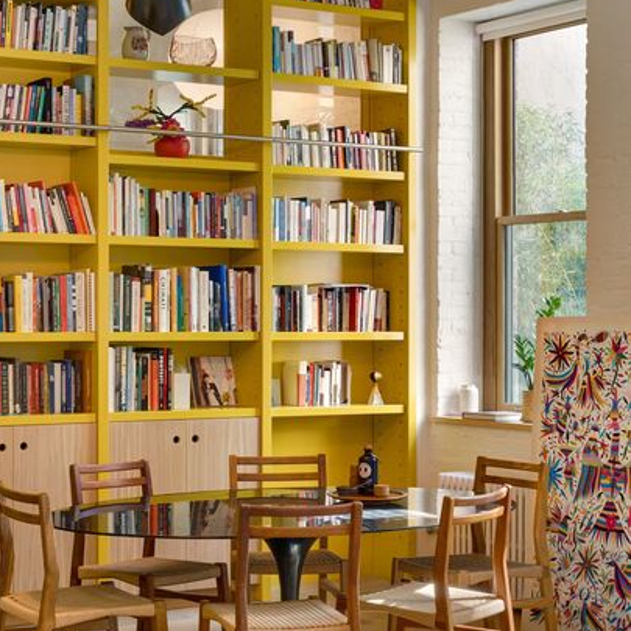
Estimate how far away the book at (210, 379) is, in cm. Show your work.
Edge pixels: (214, 356), (214, 408)
Real size ≈ 27.0 cm
Size in pixels = 408 - 356 = 52 px
Focal length ≈ 1480 px
Depth = focal length · real size / size in pixels = 1480 · 27.0 / 52 = 768.5 cm
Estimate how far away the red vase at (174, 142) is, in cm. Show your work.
Edge pixels: (171, 121), (171, 158)
Real size ≈ 18.9 cm
Size in pixels = 158 - 121 = 37 px
Depth = focal length · real size / size in pixels = 1480 · 18.9 / 37 = 756.0 cm
